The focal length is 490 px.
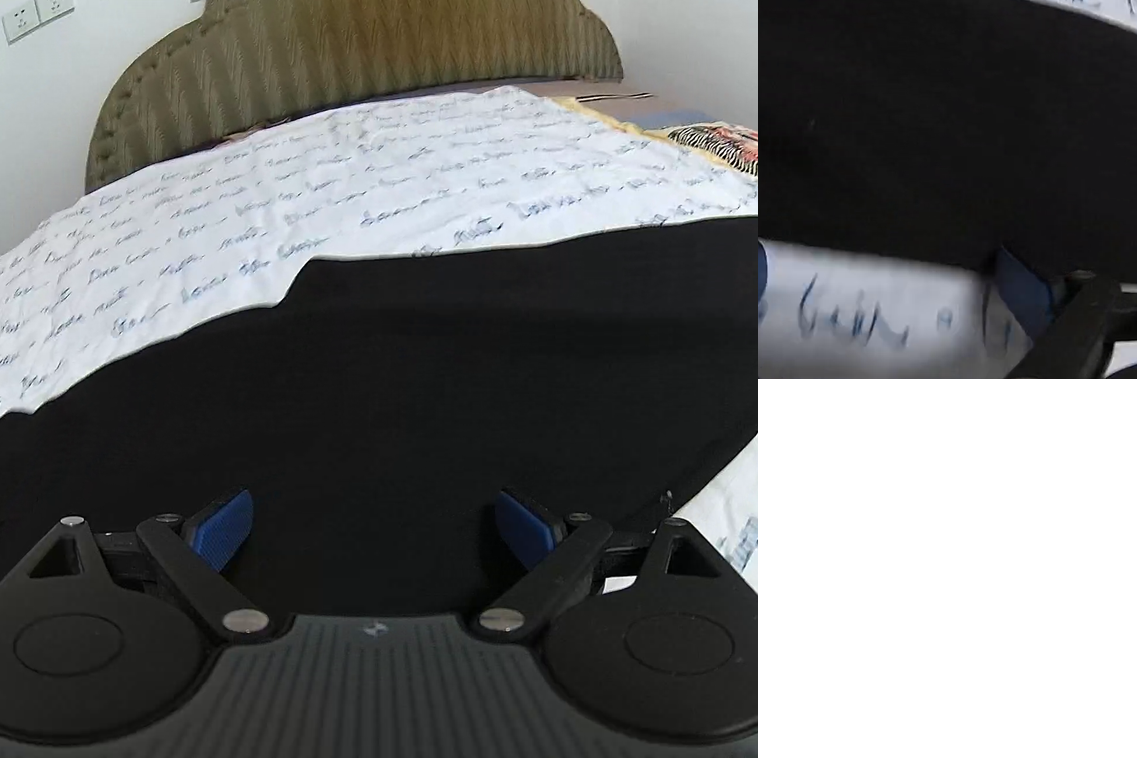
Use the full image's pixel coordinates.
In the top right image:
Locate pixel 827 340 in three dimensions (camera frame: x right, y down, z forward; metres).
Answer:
(-0.037, 0.049, 0.149)

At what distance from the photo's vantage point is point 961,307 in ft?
0.536

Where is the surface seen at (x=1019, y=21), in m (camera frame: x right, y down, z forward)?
(0.040, -0.088, 0.249)

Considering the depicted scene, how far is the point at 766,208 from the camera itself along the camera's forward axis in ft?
0.553

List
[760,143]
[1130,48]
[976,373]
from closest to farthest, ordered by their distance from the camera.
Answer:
[976,373]
[760,143]
[1130,48]

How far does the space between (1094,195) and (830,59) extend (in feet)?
0.418

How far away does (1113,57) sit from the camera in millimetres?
251

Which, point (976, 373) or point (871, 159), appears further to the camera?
point (871, 159)

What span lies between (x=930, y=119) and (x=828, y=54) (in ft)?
0.183

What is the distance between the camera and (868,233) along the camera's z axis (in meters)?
0.171

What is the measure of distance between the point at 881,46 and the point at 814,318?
0.419 ft

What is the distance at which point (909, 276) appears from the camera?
0.547 ft

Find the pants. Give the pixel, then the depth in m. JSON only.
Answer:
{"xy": [831, 82], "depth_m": 0.199}

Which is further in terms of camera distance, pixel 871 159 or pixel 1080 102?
pixel 1080 102

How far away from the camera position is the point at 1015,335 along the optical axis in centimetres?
16.0

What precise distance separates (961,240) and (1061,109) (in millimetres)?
85

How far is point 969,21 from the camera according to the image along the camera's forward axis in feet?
0.789

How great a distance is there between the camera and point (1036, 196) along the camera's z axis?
0.191m
